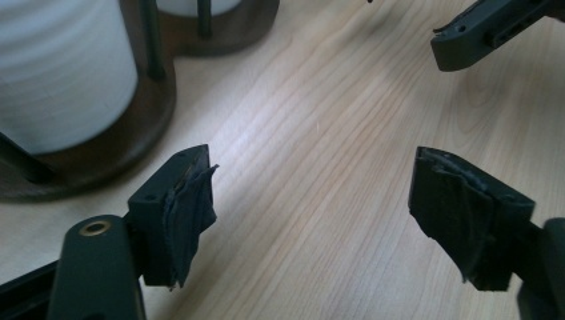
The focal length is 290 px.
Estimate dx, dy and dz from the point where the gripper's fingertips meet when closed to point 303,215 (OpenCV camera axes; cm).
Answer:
(0.1, 2.0, 3.0)

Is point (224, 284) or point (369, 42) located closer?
point (224, 284)

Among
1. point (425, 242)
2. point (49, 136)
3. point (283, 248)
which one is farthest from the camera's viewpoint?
point (425, 242)

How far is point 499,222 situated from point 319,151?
10.2 cm

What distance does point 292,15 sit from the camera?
201 millimetres

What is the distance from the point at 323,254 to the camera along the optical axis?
13.8 centimetres

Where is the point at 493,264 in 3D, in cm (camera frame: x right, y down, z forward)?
(5.0, 2.5, 6.8)

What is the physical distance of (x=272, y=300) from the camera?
0.407ft

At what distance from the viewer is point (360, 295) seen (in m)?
0.135

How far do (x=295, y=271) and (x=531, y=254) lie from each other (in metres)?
0.090

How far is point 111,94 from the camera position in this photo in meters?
0.115

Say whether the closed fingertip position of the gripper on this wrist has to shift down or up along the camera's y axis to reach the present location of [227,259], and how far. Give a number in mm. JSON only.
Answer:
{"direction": "down", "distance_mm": 36}

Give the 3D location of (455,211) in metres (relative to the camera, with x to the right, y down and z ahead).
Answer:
(0.046, 0.014, 0.077)

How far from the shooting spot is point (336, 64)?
193 millimetres

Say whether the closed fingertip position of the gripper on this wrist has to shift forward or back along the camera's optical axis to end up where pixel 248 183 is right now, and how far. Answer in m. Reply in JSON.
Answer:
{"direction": "forward", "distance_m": 0.029}

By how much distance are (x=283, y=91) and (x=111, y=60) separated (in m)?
0.091

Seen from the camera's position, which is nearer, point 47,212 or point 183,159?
point 183,159

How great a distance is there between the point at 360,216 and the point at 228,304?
77mm

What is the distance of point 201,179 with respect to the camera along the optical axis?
0.287 feet

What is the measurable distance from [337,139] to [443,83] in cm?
10.9

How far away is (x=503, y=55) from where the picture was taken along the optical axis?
25.3 centimetres

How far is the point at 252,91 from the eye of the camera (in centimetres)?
16.5

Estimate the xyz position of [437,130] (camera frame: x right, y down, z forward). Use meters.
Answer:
(0.104, -0.020, 0.193)

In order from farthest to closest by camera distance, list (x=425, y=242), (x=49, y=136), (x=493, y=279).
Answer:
(x=425, y=242) → (x=49, y=136) → (x=493, y=279)

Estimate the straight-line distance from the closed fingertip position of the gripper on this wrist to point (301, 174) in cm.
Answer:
3.9

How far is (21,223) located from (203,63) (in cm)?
11.1

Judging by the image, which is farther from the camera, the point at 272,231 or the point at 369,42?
the point at 369,42
